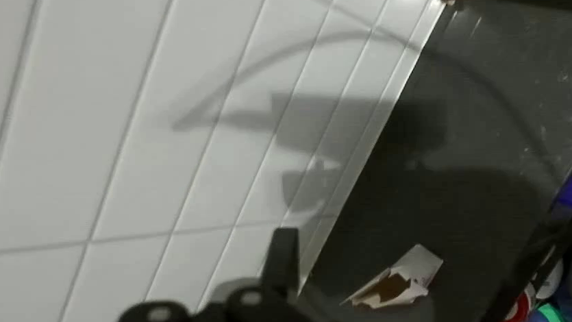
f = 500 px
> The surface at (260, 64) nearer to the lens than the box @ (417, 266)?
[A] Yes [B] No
[A] Yes
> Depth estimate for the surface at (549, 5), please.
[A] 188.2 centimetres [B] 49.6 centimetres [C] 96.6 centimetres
[B] 49.6 centimetres
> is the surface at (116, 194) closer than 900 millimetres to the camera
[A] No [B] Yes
[B] Yes
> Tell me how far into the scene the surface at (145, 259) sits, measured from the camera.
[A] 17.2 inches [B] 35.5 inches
[A] 17.2 inches
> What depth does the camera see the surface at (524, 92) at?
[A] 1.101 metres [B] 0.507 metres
[B] 0.507 metres
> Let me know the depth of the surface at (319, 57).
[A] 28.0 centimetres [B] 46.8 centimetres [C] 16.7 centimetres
[B] 46.8 centimetres
